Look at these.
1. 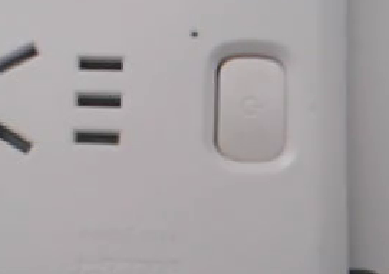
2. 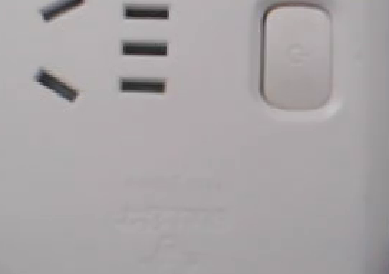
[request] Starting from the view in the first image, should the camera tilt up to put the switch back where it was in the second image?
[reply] no
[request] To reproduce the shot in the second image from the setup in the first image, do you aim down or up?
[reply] down
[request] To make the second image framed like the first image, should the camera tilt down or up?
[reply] up
